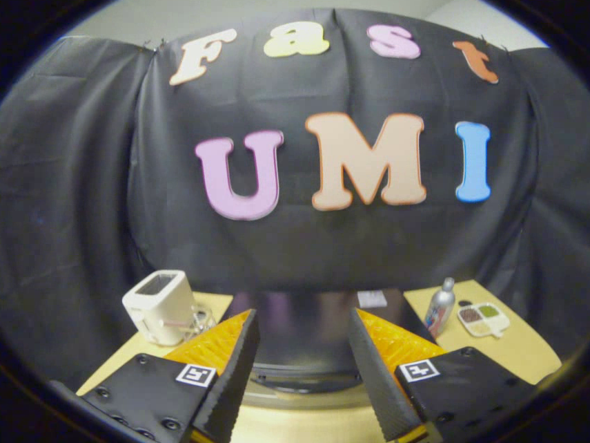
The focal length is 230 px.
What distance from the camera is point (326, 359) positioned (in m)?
0.24

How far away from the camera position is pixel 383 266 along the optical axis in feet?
2.29

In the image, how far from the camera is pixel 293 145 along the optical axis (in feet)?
2.15

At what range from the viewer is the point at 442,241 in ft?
2.14

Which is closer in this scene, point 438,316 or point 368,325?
point 368,325

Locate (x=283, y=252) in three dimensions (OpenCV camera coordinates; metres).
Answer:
(-0.039, 0.116, 0.733)

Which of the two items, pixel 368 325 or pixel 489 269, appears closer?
pixel 368 325

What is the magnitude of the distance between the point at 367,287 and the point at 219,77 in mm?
1029

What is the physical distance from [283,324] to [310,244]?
41.0 centimetres

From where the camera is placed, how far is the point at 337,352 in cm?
25.0

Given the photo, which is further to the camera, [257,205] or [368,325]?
[257,205]

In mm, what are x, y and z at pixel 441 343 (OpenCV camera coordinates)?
(359, 348, 392)

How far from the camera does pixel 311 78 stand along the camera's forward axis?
59.9 cm

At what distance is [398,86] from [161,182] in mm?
933

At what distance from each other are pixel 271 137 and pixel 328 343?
63.6 centimetres

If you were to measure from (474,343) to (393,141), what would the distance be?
2.286ft

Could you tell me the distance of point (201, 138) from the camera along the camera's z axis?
69.8 cm

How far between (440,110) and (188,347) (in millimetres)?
868

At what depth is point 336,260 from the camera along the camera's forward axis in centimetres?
71.4

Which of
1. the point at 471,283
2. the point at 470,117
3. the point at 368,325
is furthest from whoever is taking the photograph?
the point at 471,283

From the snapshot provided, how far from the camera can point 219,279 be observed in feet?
2.60

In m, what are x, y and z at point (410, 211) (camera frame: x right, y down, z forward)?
(0.364, -0.039, 0.646)

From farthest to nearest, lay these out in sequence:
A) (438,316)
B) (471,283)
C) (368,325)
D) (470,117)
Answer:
1. (471,283)
2. (470,117)
3. (438,316)
4. (368,325)
